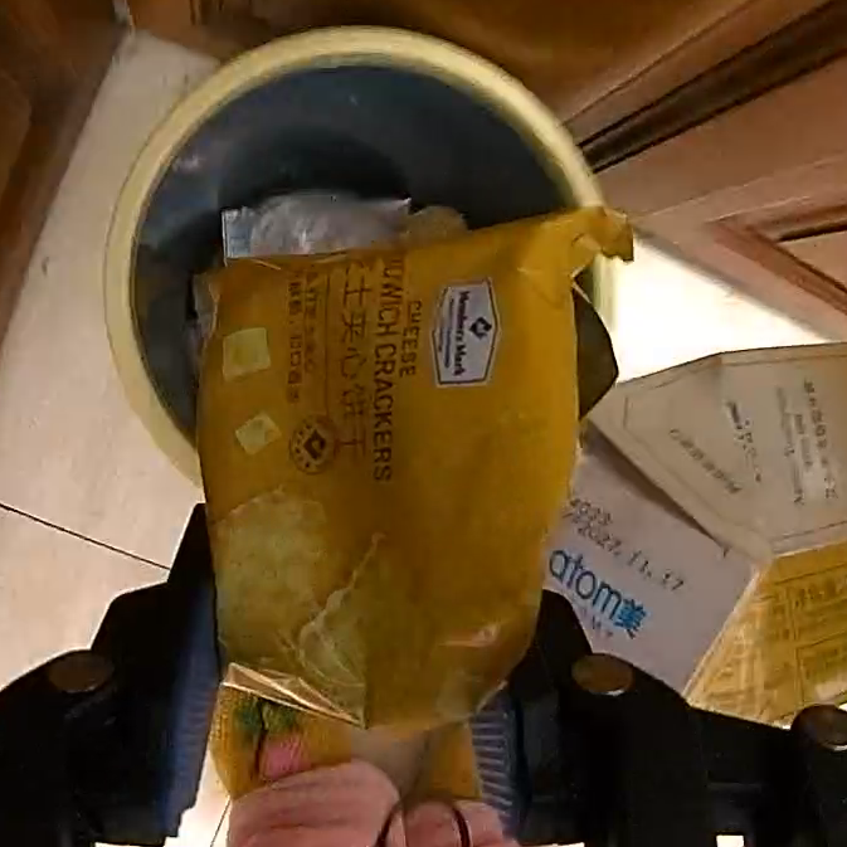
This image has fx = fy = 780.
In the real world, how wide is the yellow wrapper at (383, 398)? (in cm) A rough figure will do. Somewhere near 5 cm.
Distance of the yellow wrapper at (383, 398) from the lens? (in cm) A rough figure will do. About 9 cm.
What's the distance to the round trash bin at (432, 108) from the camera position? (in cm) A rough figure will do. I'd estimate 38 cm.
